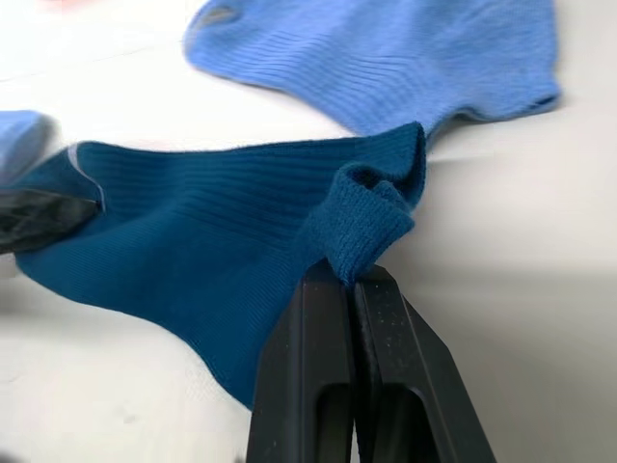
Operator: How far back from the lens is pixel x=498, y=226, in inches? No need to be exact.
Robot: 5 in
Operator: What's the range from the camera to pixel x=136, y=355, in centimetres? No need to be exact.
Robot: 14 cm
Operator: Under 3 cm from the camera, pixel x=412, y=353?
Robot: Nope
